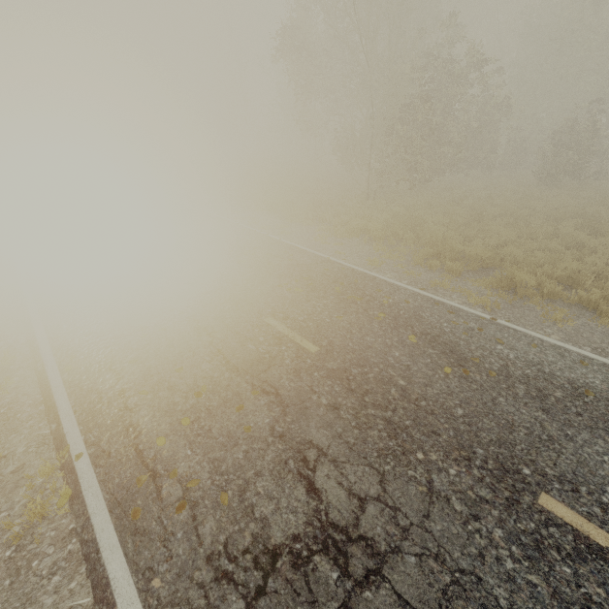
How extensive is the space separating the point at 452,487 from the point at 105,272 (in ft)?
31.0

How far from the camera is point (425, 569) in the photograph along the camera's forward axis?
9.53 feet

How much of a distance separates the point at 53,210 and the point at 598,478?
1568cm

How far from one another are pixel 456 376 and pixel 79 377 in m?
6.31

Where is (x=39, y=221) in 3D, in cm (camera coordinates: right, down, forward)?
(-951, -297, 1109)

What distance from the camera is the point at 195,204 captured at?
16.8 metres

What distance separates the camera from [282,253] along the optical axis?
9.92 meters

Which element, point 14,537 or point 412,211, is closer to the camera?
point 14,537

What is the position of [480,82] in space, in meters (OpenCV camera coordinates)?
(8.62, -10.86, 15.27)

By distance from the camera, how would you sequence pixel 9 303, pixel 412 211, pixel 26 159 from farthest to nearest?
pixel 26 159, pixel 412 211, pixel 9 303

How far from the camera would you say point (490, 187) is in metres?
19.1

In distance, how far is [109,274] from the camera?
28.3 ft

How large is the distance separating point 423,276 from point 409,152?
9.74 meters

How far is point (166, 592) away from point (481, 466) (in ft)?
11.8

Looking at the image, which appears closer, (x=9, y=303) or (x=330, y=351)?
(x=330, y=351)

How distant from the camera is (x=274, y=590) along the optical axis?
282 centimetres

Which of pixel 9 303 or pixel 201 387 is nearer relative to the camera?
pixel 201 387

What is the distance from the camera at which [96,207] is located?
15370 mm

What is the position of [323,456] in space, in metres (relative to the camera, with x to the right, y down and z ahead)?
(0.24, 1.90, 3.89)

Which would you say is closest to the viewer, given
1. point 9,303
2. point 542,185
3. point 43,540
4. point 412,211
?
point 43,540
